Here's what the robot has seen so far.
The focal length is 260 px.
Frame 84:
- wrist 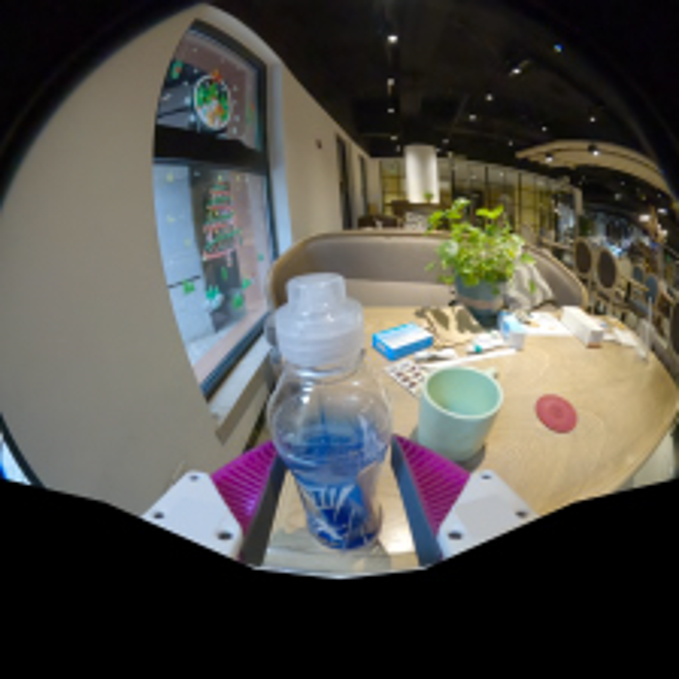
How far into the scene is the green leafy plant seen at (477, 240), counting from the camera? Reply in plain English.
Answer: About 0.51 m from the camera.
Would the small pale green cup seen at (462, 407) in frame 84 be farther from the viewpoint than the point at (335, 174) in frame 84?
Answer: Nope.
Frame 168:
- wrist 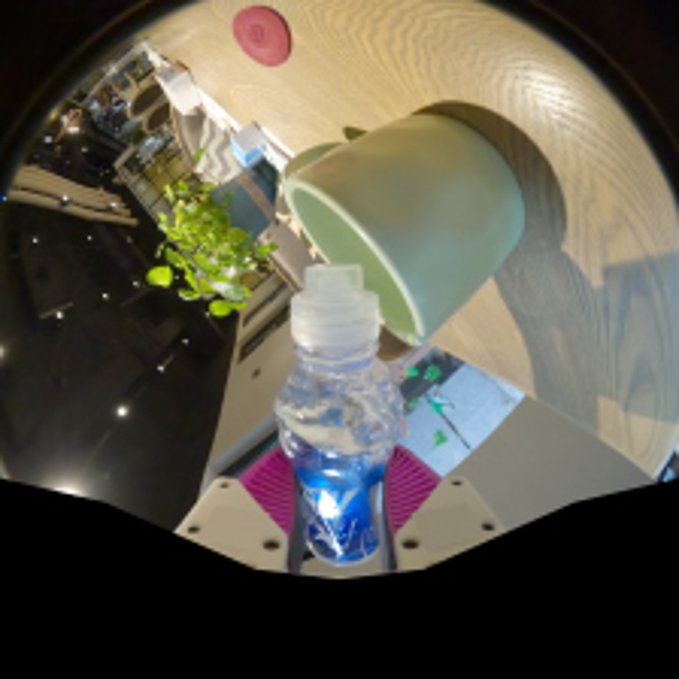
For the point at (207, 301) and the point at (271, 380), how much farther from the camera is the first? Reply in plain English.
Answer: 2.65 m farther.
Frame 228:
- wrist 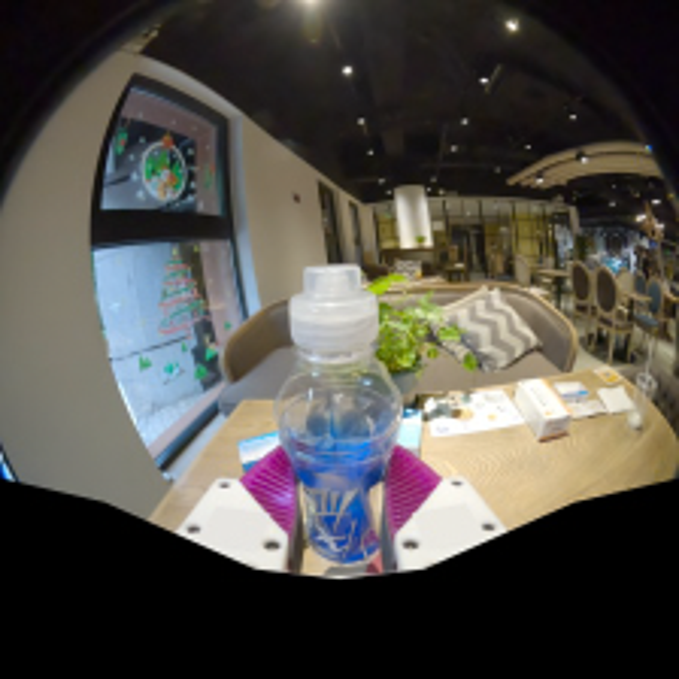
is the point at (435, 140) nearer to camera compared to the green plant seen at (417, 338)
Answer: Nope.
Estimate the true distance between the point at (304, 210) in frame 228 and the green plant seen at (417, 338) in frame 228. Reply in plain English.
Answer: About 2.82 m, straight-line.
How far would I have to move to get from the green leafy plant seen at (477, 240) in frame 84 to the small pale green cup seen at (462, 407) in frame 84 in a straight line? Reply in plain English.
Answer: Estimated: 0.39 m.
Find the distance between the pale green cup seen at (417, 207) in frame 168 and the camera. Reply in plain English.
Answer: It's roughly 0.07 m from the lens.
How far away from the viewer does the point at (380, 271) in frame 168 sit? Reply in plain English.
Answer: Depth: 0.16 m.
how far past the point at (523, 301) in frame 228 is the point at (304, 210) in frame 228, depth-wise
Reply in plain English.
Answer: Depth difference is 1.56 m.
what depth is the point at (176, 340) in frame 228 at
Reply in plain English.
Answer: Somewhere near 1.17 m.
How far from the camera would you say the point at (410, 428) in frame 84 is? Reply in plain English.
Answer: I'd say 0.33 m.
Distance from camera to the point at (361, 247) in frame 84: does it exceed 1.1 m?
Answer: Yep.
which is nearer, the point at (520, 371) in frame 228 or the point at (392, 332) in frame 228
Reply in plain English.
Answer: The point at (392, 332) in frame 228 is closer to the camera.
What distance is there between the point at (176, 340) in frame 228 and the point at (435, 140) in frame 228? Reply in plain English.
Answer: Just about 4.55 m.
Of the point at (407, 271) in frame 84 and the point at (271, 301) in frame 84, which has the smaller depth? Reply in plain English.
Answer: The point at (271, 301) in frame 84 is nearer.
